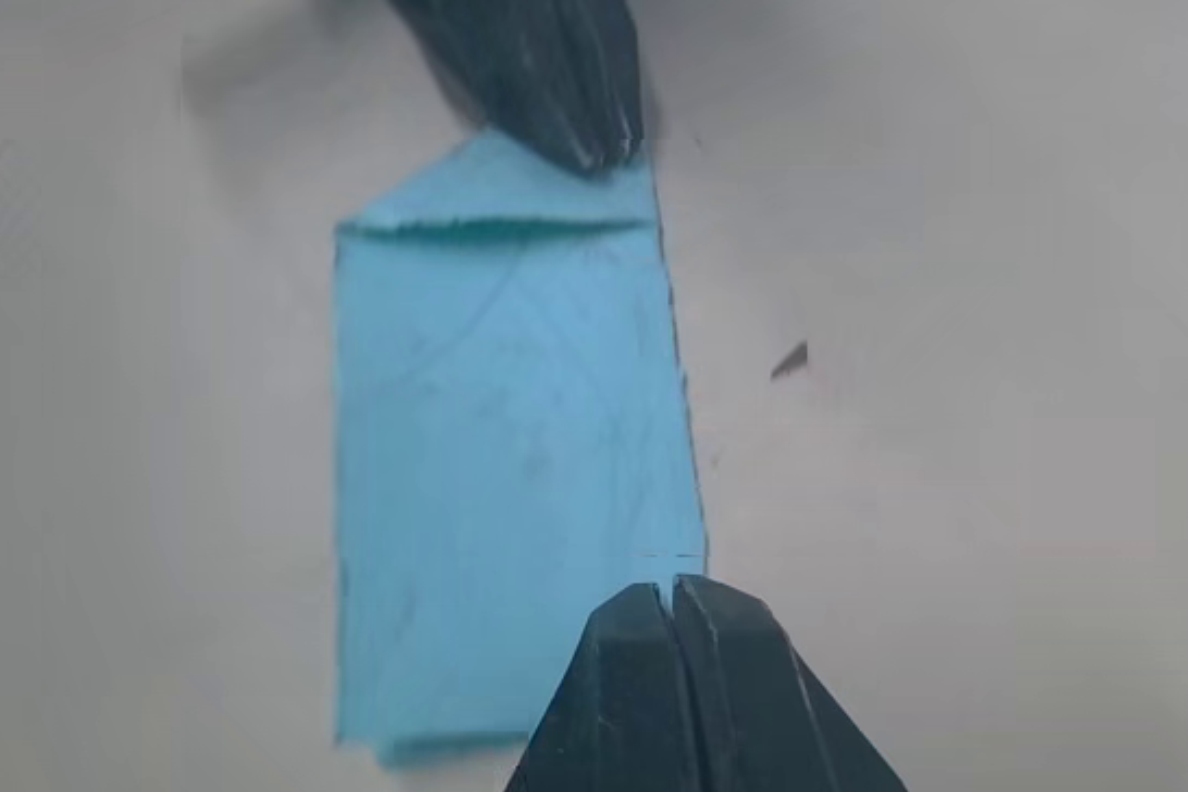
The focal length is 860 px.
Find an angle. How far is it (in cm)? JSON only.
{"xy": [501, 503], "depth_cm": 12.0}
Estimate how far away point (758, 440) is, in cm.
12.8
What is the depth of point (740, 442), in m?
0.128
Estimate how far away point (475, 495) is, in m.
0.121
